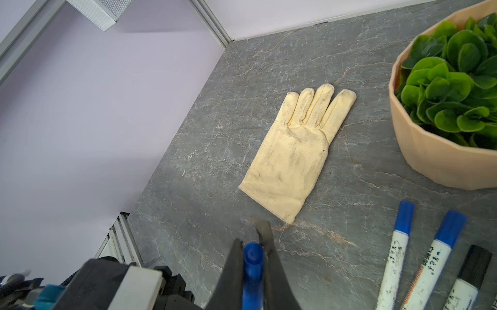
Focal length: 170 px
A speaker who always confuses left and right asks for 'the right one' of the cream cloth glove and the blue cap at pixel [406, 207] in this picture. Which do they actually want, the blue cap at pixel [406, 207] or the cream cloth glove?
Answer:
The cream cloth glove.
Which side of the blue cap at pixel [406, 207] would I tap, left or right as seen in the image, to move it farther from the cream cloth glove?
Answer:
Left.
Judging sizes from this photo as if everything were the same distance away, would you underestimate or overestimate the size of the cream cloth glove relative to the blue cap at pixel [406, 207]?
Answer:
Underestimate.
